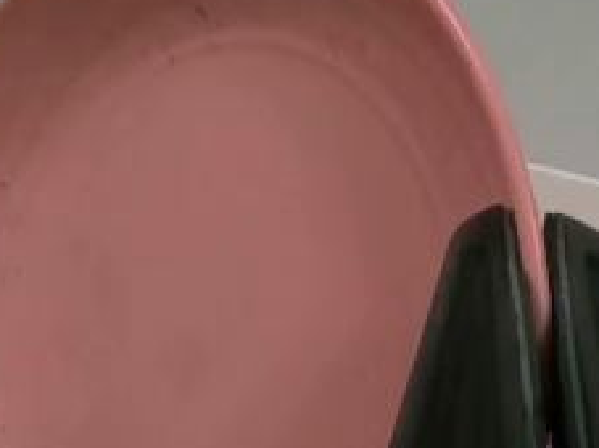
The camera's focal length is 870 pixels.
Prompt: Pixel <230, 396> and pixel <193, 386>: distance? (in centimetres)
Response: 1.0

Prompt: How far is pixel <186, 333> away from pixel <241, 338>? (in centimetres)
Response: 1.5

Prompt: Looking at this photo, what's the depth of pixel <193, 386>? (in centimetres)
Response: 18.3

